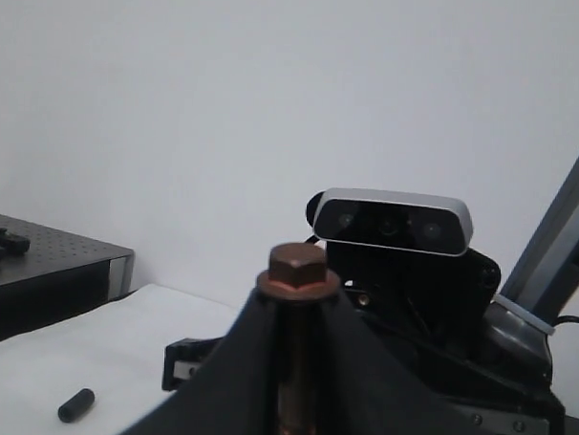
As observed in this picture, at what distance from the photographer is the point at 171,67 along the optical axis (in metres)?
0.80

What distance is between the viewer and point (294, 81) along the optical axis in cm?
74.8

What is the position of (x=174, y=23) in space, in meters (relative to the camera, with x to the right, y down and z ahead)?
(-0.194, -0.327, 0.784)

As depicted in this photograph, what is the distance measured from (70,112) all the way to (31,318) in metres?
0.39

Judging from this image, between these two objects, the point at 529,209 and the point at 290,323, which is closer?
the point at 290,323

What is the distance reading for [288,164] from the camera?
0.77 metres

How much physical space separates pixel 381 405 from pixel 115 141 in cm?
85.6

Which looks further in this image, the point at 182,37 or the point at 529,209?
the point at 182,37

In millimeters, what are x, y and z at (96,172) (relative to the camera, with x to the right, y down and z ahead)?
(-353, -82, 864)

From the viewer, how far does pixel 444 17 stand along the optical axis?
2.225 feet

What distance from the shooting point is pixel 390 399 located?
71mm

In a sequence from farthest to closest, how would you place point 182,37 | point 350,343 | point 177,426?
1. point 182,37
2. point 350,343
3. point 177,426

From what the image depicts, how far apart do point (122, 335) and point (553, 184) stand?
630 mm

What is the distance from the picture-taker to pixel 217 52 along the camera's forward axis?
773 mm

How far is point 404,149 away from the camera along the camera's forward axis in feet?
2.36

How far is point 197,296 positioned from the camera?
33.10 inches

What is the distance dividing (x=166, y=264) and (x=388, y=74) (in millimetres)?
496

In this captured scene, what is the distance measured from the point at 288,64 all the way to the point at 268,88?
4.9 cm

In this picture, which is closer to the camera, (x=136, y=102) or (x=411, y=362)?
(x=411, y=362)

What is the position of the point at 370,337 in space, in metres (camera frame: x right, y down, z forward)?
(0.015, 0.023, 0.091)

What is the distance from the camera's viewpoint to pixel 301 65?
2.433ft

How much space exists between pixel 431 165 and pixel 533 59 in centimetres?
20.0

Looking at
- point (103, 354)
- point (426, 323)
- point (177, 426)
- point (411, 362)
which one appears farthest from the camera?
point (103, 354)
